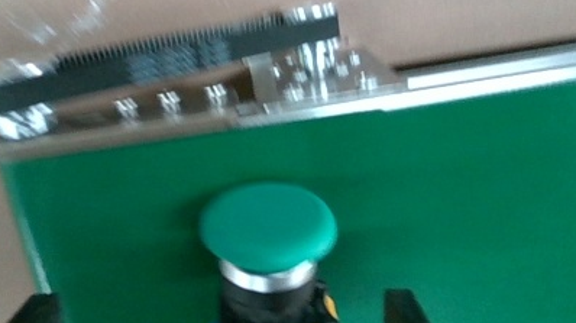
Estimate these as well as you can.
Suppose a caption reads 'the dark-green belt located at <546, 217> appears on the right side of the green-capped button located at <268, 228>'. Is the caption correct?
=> yes
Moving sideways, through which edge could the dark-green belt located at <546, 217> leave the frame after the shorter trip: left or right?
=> right
